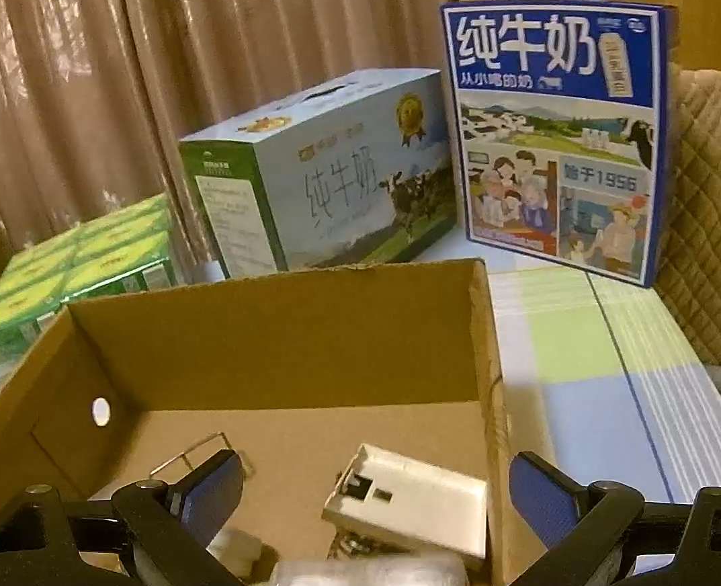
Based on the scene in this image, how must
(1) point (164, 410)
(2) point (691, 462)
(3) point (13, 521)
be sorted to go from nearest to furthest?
(3) point (13, 521) → (2) point (691, 462) → (1) point (164, 410)

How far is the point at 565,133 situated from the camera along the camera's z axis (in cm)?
43.4

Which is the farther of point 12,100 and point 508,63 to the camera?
point 12,100

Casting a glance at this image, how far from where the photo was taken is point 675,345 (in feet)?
1.251

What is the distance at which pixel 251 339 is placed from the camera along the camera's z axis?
1.195ft

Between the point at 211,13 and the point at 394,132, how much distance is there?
103.5cm

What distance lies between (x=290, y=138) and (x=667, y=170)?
334mm

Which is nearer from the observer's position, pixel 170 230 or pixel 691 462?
pixel 691 462

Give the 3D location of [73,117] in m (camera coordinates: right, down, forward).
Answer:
(-0.897, -0.567, 1.328)

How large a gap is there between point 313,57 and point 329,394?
44.61 inches

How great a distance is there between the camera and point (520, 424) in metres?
0.352

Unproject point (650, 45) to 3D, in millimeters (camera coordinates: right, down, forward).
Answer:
(236, -212, 331)

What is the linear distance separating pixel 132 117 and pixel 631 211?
1.410 metres

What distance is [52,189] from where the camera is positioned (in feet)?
4.775

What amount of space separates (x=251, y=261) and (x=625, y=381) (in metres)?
0.350

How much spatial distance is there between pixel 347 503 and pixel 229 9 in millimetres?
1380

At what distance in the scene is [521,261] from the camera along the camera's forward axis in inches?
21.07

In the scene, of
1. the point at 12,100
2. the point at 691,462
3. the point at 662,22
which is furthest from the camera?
the point at 12,100

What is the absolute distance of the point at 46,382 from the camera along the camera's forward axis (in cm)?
33.2

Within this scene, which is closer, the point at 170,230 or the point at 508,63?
the point at 508,63

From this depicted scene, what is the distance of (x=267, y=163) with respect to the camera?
0.391 meters

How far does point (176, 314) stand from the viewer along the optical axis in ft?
1.180

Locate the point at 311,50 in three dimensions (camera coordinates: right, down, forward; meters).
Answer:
(-0.135, -0.656, 1.245)
